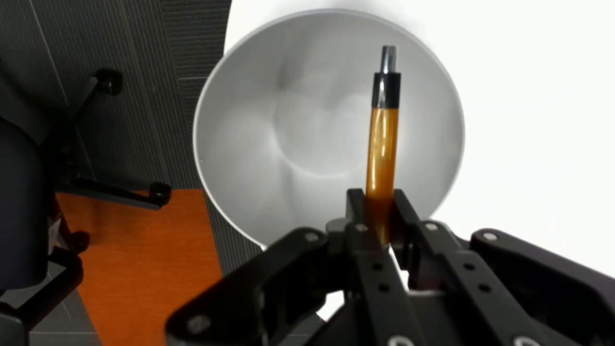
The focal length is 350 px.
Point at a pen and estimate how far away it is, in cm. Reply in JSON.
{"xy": [383, 139], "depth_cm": 14.5}
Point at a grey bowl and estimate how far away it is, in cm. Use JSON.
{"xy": [240, 143], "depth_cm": 26.0}
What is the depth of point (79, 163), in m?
1.152
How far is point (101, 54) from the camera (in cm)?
99.4
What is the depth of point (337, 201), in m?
0.289
